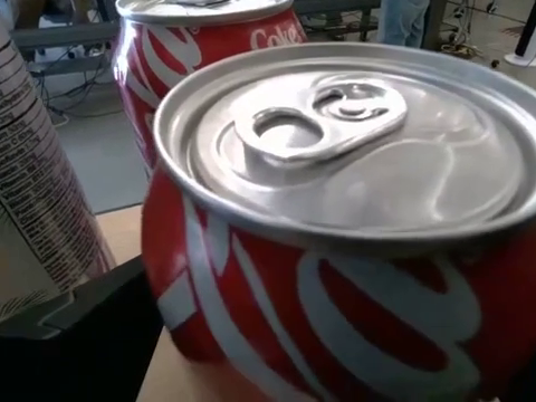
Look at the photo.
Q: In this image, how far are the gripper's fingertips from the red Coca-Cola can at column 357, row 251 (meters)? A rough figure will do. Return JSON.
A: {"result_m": 0.06}
